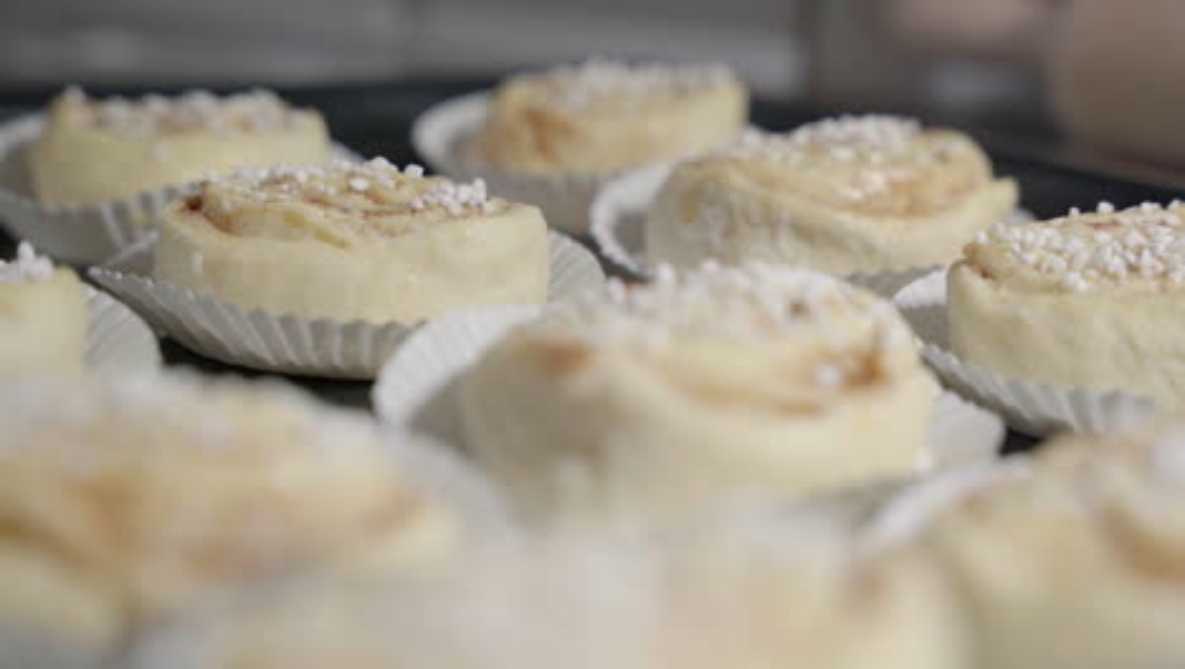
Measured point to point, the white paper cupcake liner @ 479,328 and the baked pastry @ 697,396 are 7cm apart.
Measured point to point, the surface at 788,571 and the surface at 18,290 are 17cm apart.
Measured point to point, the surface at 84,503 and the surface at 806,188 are 25cm apart.
